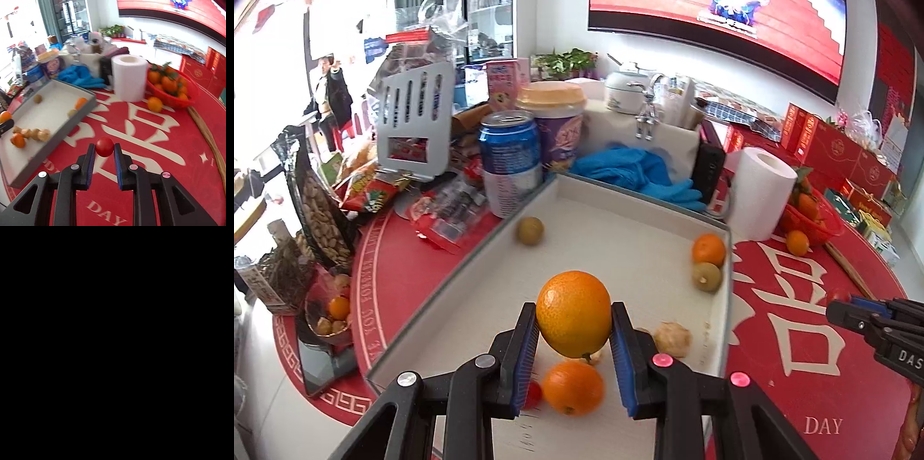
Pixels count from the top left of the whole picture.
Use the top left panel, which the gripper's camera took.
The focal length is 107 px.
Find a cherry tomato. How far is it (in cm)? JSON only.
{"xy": [104, 149], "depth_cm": 10.9}
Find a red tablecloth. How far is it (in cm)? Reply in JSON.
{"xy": [181, 139], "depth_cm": 18.0}
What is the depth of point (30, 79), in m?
0.278
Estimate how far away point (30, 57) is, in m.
0.357
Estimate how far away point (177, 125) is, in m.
0.202
